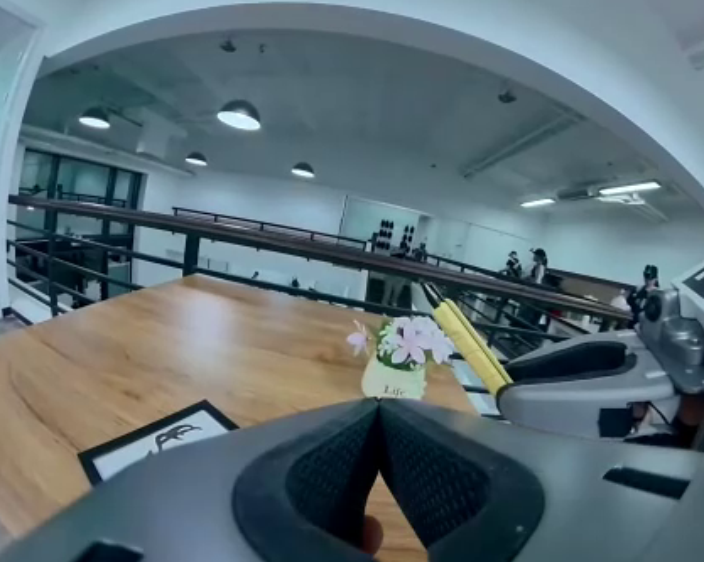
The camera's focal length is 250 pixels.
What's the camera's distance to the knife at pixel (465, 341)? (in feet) 0.5 ft
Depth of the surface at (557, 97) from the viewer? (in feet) 3.4 ft
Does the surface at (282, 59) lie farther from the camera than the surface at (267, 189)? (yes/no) no
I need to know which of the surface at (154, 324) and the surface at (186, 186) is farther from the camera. the surface at (186, 186)
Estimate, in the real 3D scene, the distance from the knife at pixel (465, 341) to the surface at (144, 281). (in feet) 20.8 ft
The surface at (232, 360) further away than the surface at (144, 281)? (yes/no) no
